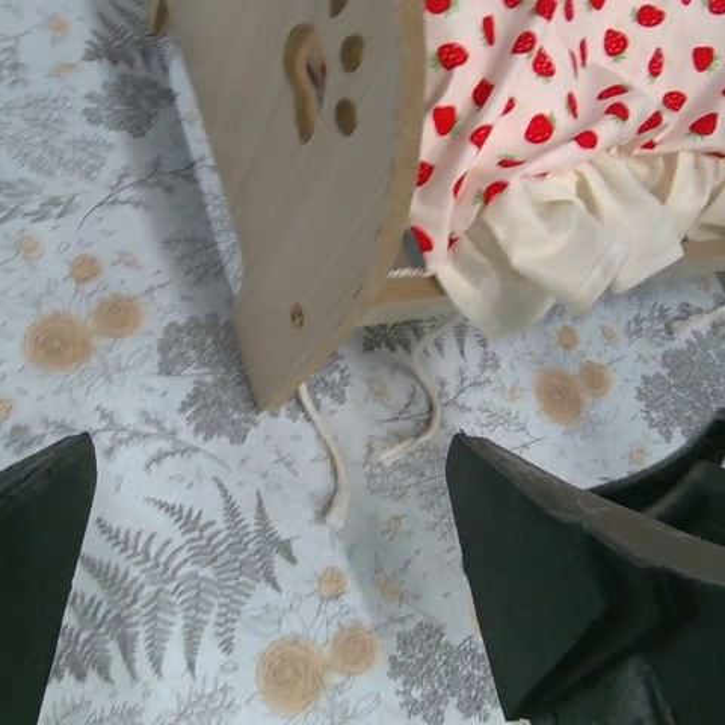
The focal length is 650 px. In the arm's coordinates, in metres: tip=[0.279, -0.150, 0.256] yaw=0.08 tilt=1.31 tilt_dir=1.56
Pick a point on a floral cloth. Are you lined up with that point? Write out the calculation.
Floral cloth: pixel (21, 328)
Going straight down, the gripper lands at: (145, 574)
Offset right in the picture: about -0.086 m
Offset up in the picture: about 0.139 m
Picture right, in the arm's axes = (cos(yaw), sin(yaw)) = (cos(0.08), sin(0.08)) = (0.997, 0.080)
Picture up, in the arm's axes = (-sin(yaw), cos(yaw)) = (-0.080, 0.997)
Move = offset right * picture right + offset up * picture up = -0.086 * (0.997, 0.080) + 0.139 * (-0.080, 0.997) = (-0.097, 0.132) m
Target = tip + move = (0.279, -0.150) + (-0.097, 0.132) = (0.182, -0.018) m
Length of the move = sqrt((-0.097)^2 + 0.132^2) = 0.164 m
Lined up (within 0.02 m)? 0.164 >= 0.02, so no
